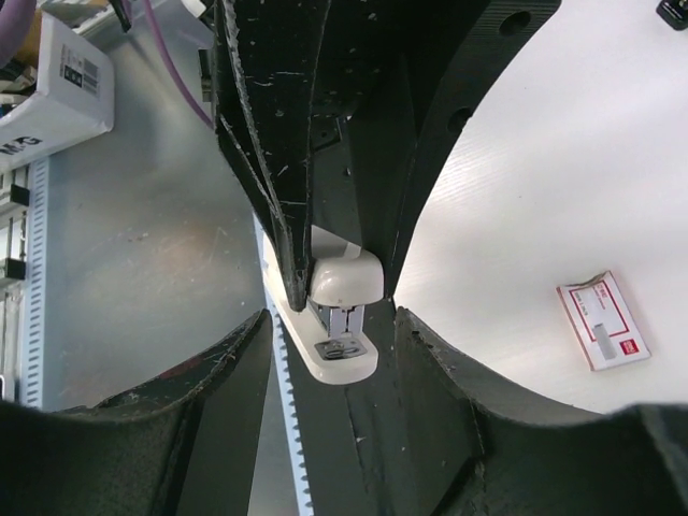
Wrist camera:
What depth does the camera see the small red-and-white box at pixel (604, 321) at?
314 millimetres.

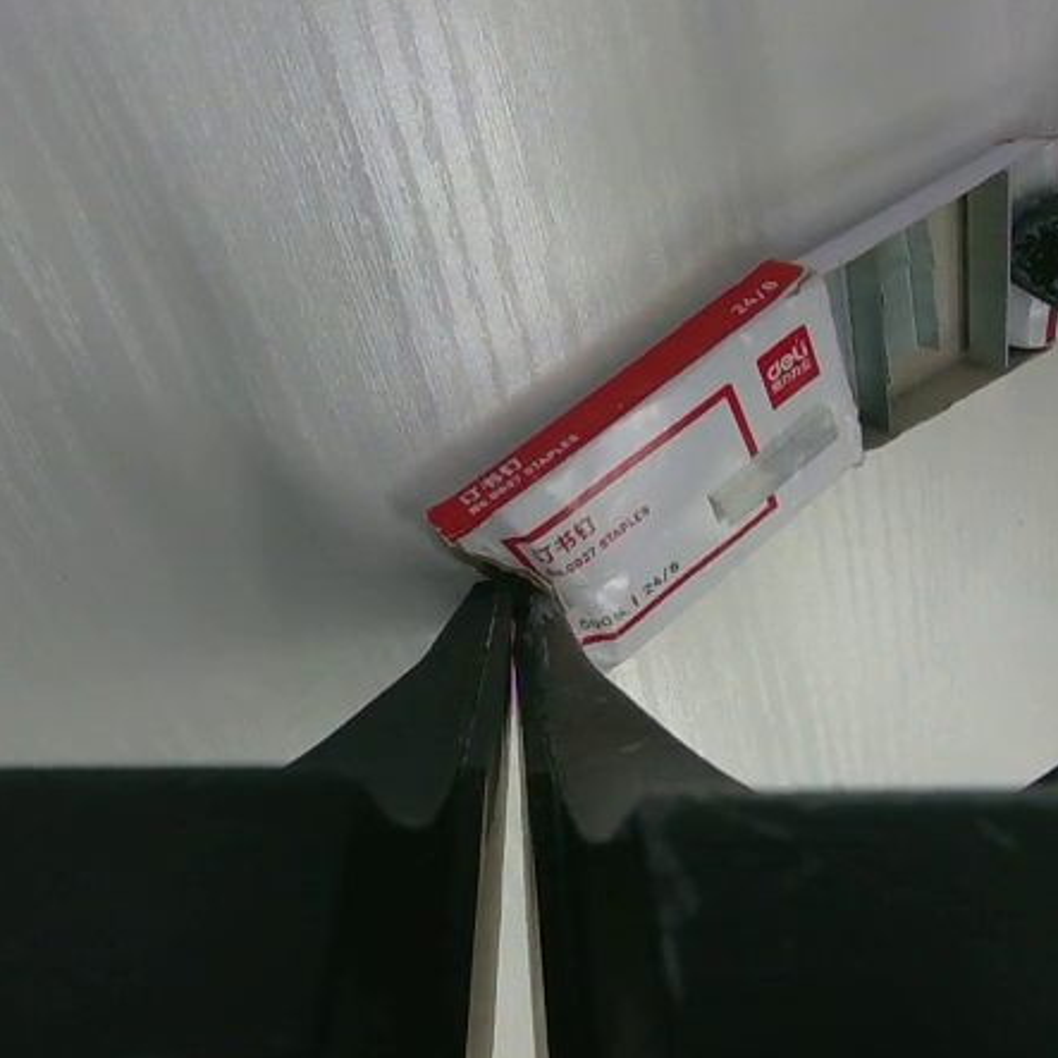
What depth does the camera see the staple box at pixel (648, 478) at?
138 millimetres.

